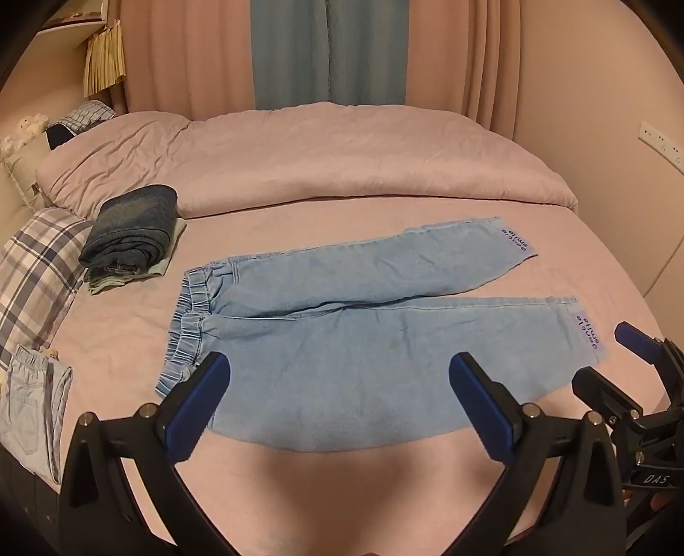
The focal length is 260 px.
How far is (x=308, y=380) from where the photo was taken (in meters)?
0.290

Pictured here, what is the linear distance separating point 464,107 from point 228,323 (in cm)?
158.0

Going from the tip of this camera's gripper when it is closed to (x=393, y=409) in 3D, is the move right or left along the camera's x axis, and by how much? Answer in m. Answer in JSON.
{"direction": "right", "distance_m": 0.053}

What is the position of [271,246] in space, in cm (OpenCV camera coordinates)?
(-12.9, -6.6, 45.4)

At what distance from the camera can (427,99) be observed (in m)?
1.110

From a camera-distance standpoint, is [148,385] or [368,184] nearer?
[148,385]

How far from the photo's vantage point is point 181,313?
34.1 cm

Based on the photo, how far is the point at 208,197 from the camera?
1.664 ft

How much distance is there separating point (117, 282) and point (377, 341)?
1.578 feet

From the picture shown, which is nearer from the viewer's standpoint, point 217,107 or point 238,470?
point 238,470

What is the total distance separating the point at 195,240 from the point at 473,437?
567 mm

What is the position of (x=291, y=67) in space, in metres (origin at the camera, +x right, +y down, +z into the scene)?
(-0.247, -0.996, 0.904)

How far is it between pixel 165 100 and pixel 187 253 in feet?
3.657

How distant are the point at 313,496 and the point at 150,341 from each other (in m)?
0.307

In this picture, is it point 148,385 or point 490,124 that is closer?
point 148,385

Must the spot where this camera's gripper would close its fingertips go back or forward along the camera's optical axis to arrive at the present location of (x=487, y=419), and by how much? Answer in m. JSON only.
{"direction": "back", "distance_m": 0.055}

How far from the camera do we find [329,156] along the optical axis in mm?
556

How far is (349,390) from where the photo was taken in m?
0.283

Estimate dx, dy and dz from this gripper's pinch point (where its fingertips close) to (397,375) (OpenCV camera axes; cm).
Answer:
(6.1, 7.1, 16.3)

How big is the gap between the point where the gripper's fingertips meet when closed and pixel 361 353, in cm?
19.1

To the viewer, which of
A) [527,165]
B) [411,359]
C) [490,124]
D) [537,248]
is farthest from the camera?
[490,124]

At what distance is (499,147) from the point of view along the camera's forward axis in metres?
0.711

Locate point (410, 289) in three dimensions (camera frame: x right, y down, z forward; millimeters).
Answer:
(94, 8, 377)

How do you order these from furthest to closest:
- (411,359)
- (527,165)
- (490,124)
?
(490,124)
(527,165)
(411,359)

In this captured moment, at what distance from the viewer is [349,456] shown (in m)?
0.231

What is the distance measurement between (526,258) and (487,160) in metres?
0.332

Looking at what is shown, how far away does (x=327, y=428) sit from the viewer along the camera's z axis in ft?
0.828
